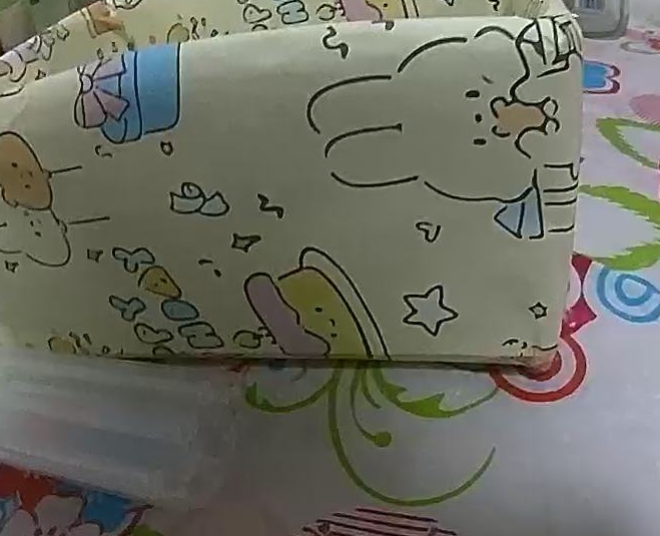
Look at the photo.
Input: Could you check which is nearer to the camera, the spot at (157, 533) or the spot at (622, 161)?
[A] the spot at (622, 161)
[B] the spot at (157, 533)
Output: B
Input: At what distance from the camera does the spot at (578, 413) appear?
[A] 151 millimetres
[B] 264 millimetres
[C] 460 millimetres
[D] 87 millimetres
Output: A
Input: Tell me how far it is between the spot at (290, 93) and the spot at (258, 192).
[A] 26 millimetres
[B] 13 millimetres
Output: A
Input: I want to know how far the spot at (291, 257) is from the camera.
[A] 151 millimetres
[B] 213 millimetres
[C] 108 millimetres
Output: A
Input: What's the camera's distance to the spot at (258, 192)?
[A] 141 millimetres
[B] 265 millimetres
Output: A
